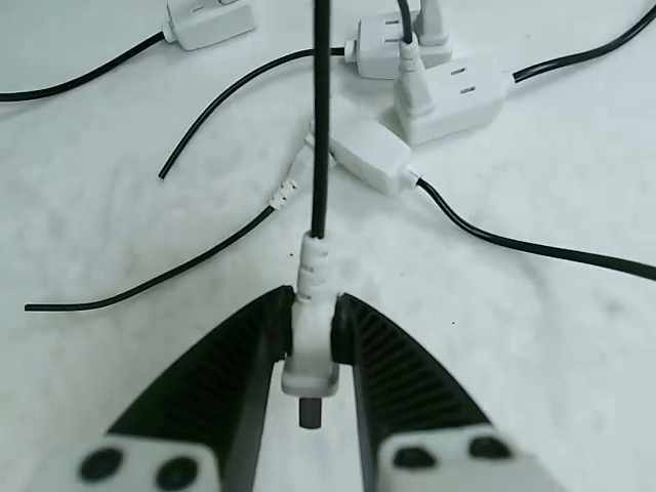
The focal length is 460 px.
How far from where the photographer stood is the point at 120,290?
0.23 meters

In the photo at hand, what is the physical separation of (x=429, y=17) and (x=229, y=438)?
20.9 centimetres

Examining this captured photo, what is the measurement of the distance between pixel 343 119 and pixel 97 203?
0.14 m

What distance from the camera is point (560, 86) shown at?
0.23 metres

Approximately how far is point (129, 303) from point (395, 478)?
19.2 cm

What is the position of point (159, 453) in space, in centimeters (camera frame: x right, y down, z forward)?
(-2.6, 3.4, 7.4)

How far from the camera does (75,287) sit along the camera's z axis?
9.43 inches

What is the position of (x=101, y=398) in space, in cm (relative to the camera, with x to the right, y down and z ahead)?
(-10.2, 7.3, 21.6)

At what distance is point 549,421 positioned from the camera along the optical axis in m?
0.18

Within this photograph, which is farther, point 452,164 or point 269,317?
point 452,164

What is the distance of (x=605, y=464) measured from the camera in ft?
0.56

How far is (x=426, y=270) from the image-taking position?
211mm

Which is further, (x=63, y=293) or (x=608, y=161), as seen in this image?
(x=63, y=293)

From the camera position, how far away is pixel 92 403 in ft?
0.71

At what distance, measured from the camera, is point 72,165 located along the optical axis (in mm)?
269

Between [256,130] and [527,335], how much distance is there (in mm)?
169

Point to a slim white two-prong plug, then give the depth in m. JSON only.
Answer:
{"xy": [308, 354], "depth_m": 0.132}

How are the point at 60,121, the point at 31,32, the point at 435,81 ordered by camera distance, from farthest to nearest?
the point at 31,32, the point at 60,121, the point at 435,81
